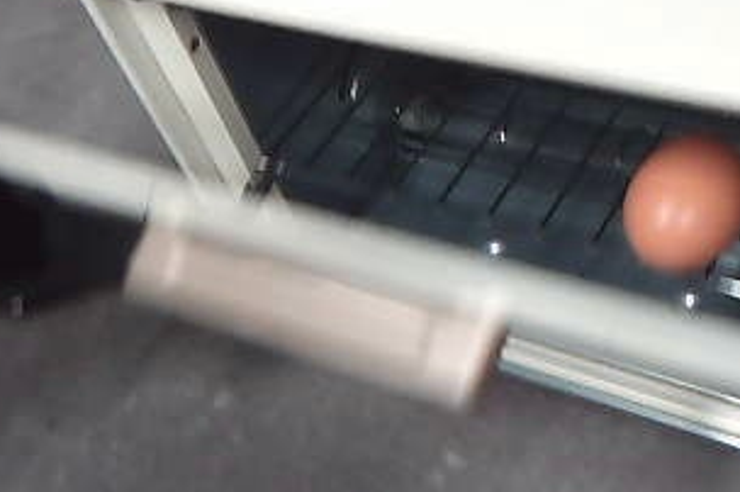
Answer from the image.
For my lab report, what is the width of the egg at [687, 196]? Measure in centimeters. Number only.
5.2
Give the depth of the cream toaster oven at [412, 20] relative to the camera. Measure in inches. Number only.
13.4
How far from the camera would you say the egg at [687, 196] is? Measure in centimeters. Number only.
38.1
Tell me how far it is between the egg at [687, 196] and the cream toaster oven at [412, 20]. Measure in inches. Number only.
4.4
